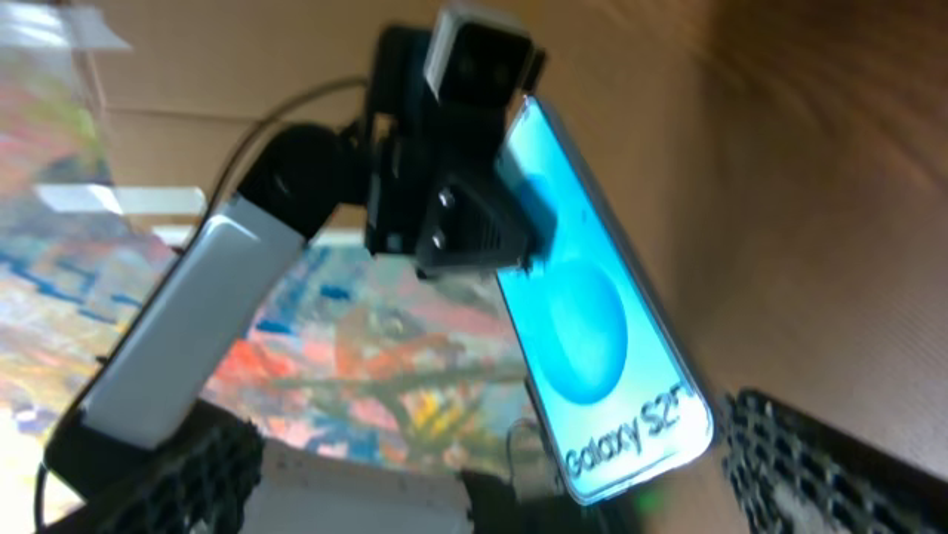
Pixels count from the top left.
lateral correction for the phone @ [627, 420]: Right.
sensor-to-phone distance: 5.7 inches.
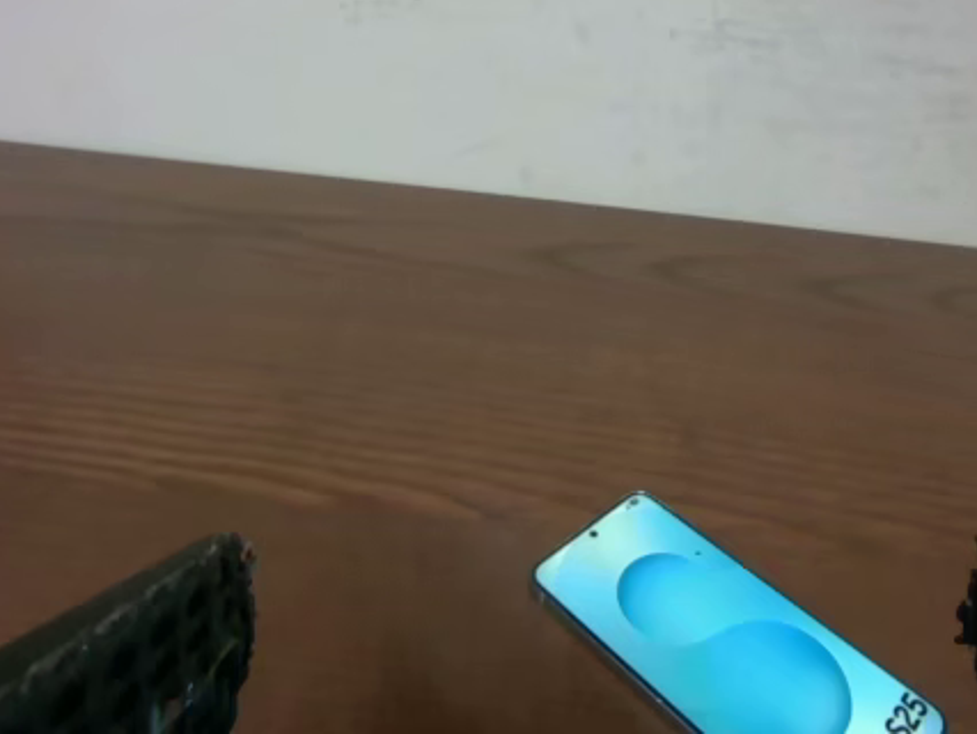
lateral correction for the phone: Right.
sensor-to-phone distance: 10.4 inches.
